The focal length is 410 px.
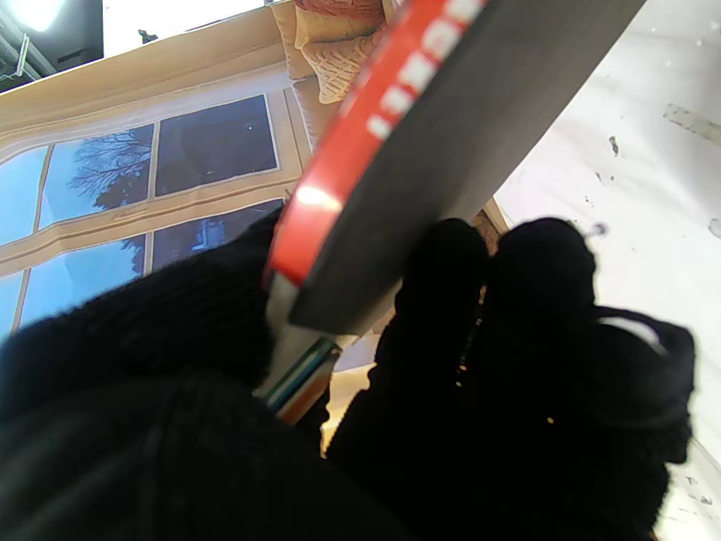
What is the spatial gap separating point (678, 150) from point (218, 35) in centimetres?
91.3

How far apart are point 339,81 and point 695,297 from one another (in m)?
0.69

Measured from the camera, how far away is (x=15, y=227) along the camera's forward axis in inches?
26.82

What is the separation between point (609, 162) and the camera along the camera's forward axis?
273 mm

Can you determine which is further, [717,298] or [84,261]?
[84,261]

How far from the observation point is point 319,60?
825 millimetres

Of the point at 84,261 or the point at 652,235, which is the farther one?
the point at 84,261

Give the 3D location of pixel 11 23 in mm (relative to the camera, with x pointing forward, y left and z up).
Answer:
(2753, 2479, 1749)

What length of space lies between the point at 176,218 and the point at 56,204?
0.25 meters

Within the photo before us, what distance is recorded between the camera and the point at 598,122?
0.27 metres

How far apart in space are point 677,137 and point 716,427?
0.552 ft

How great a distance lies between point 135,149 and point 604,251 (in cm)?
77.6

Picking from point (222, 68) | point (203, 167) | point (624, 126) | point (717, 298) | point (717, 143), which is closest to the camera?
point (717, 143)

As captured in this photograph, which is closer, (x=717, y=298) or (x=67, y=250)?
(x=717, y=298)

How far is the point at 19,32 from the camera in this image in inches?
111.31

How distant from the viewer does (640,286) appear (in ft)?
0.91

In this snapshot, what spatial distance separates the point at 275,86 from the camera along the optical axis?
796 millimetres

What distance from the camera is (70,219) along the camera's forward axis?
67.1cm

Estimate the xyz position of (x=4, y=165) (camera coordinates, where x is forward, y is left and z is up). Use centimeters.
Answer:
(78.2, 71.7, 21.1)

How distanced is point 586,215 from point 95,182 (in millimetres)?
765

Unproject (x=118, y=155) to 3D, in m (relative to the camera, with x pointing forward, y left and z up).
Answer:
(0.745, 0.455, 0.216)

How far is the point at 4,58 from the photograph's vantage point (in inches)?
105.71

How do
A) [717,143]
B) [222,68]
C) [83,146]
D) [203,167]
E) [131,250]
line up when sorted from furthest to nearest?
[222,68] > [83,146] > [203,167] > [131,250] > [717,143]
